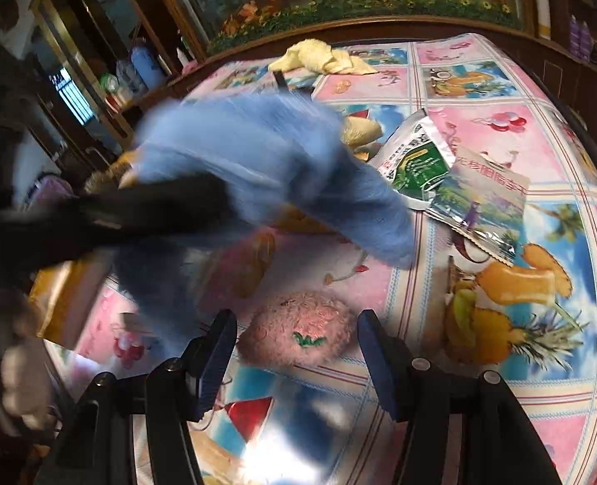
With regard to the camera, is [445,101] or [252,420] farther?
[445,101]

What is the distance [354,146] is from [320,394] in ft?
0.563

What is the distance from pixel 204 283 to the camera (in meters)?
0.189

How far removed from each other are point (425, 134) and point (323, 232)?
0.395ft

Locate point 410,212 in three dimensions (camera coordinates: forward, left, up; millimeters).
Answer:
(168, -79, 21)

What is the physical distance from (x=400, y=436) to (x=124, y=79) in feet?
7.027

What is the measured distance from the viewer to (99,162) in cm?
274.1

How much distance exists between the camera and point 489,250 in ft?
0.421

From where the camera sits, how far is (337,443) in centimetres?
10.1

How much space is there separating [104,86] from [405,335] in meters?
2.379

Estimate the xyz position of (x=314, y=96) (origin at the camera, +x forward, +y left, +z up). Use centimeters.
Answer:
(31.9, -2.3, 20.5)

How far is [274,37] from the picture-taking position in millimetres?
989

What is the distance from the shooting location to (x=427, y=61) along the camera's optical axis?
12.23 inches

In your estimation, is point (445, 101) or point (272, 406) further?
point (445, 101)

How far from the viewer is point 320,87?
0.337 meters

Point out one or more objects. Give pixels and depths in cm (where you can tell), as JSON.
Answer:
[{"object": "counter", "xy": [550, 152]}, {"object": "pink fuzzy ball", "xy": [299, 332], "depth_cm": 11.3}, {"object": "green sachet", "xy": [420, 160], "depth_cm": 17.3}, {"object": "silver packet", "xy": [483, 202], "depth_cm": 13.9}]

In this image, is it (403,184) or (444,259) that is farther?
(403,184)

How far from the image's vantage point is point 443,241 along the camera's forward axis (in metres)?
0.147
